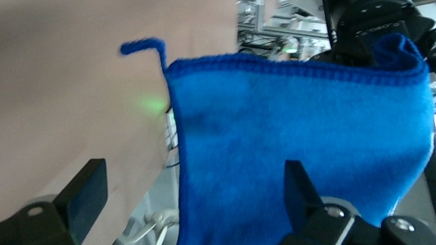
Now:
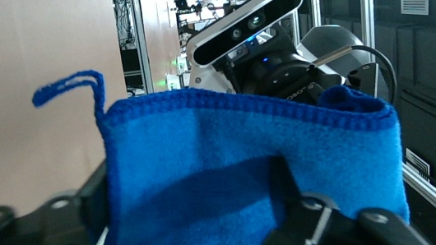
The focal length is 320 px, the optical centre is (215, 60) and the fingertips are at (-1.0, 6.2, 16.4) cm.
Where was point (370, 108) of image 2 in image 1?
[405, 66]
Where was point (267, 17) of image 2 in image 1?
out of view
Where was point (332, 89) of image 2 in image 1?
[390, 38]
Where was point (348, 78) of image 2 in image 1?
out of view
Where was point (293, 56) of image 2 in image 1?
out of view
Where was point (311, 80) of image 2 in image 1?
[401, 18]
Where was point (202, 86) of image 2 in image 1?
out of view
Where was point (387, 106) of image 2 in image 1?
[420, 65]
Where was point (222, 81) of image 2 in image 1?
out of view
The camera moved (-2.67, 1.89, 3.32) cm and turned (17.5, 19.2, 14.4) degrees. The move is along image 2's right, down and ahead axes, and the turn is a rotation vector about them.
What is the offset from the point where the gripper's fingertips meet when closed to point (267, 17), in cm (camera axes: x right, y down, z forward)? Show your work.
In image 1: out of view, so can't triangulate
Depth ≈ 32.2 cm
Right of the camera = (x − centre x) × depth ÷ focal length = (267 − 215) × 32.2 ÷ 320 = 5.2 cm
Down from the camera = (y − centre y) × depth ÷ focal length = (17 − 60) × 32.2 ÷ 320 = -4.3 cm
Offset = (right, down, depth) − fingertips = (5.2, -4.3, 32.2) − (-1.0, 6.2, 16.4) = (6.2, -10.5, 15.8) cm
Between the fingers? no
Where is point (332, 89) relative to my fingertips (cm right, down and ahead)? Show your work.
In image 1: (390, 38)
Lens distortion: small
With the camera's turn undone = (390, 38) rotated by (-17.5, -19.2, -14.4) degrees = (272, 108)
Parallax in x = 272 − 332 = -60 px
Pixels from centre = 272 − 215 = 57 px
Depth = (focal length × move right − pixels from centre × move ahead) ÷ parallax = (320 × (-2.67) − 57 × 3.32) ÷ (-60) = (-854.4 − 189.24) ÷ (-60) = -1043.64 ÷ (-60) = 17.4 cm
Right of the camera = (x − centre x) × depth ÷ focal length = (332 − 215) × 17.4 ÷ 320 = 6.4 cm
Down from the camera = (y − centre y) × depth ÷ focal length = (89 − 60) × 17.4 ÷ 320 = 1.6 cm
Offset = (right, down, depth) − fingertips = (6.4, 1.6, 17.4) − (-1.0, 6.2, 16.4) = (7.4, -4.6, 1.0) cm
Between the fingers? no
